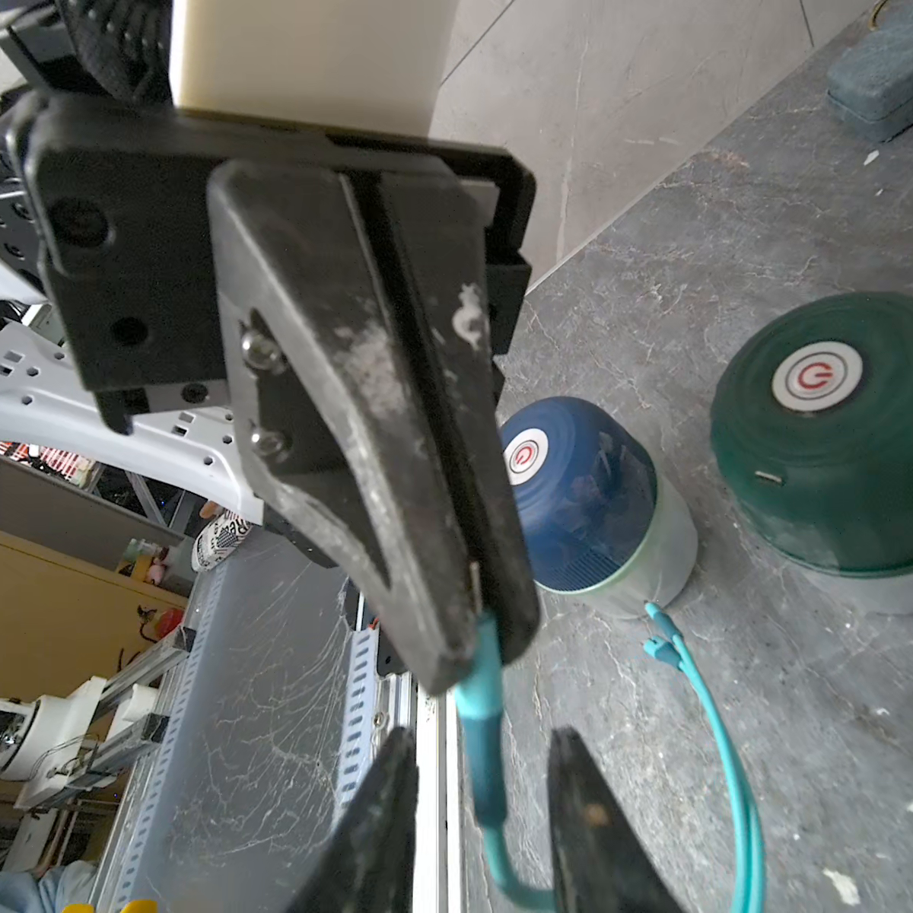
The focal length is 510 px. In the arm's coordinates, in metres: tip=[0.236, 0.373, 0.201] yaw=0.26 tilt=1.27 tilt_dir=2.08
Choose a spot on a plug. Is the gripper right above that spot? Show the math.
Plug: pixel (485, 751)
Where the gripper would land: (787, 856)
Error right in the image ~ 0.011 m, after correcting for the viewing angle (in raw pixels, the point is left of the landing spot)
Error up in the image ~ -0.004 m
Image right, in the arm's axes = (cos(yaw), sin(yaw)) = (cos(0.26), sin(0.26)) = (0.966, 0.257)
Image up, in the arm's axes = (-sin(yaw), cos(yaw)) = (-0.257, 0.966)
Move = error right * image right + error up * image up = 0.011 * (0.966, 0.257) + (-0.004) * (-0.257, 0.966) = (0.012, -0.001) m
Goal = tip + move = (0.236, 0.373) + (0.012, -0.001) = (0.248, 0.372) m
Length of the move = sqrt(0.012**2 + (-0.001)**2) = 0.012 m
Lined up (within 0.02 m)? 0.012 < 0.02, so yes
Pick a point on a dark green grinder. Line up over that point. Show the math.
Dark green grinder: pixel (866, 443)
Where the gripper would land: (787, 856)
Error right in the image ~ 0.084 m
Error up in the image ~ 0.081 m
Image right, in the arm's axes = (cos(yaw), sin(yaw)) = (cos(0.26), sin(0.26)) = (0.966, 0.257)
Image up, in the arm's axes = (-sin(yaw), cos(yaw)) = (-0.257, 0.966)
Move = error right * image right + error up * image up = 0.084 * (0.966, 0.257) + 0.081 * (-0.257, 0.966) = (0.060, 0.100) m
Goal = tip + move = (0.236, 0.373) + (0.060, 0.100) = (0.296, 0.473) m
Length of the move = sqrt(0.060**2 + 0.100**2) = 0.117 m
Lined up to begin with (within 0.02 m)? 0.117 >= 0.02, so no
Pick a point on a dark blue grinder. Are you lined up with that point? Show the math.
Dark blue grinder: pixel (580, 488)
Where the gripper would land: (787, 856)
Error right in the image ~ -0.015 m
Error up in the image ~ 0.117 m
Image right, in the arm's axes = (cos(yaw), sin(yaw)) = (cos(0.26), sin(0.26)) = (0.966, 0.257)
Image up, in the arm's axes = (-sin(yaw), cos(yaw)) = (-0.257, 0.966)
Move = error right * image right + error up * image up = -0.015 * (0.966, 0.257) + 0.117 * (-0.257, 0.966) = (-0.045, 0.109) m
Goal = tip + move = (0.236, 0.373) + (-0.045, 0.109) = (0.191, 0.482) m
Length of the move = sqrt((-0.045)**2 + 0.109**2) = 0.118 m
Lined up (within 0.02 m)? 0.118 >= 0.02, so no
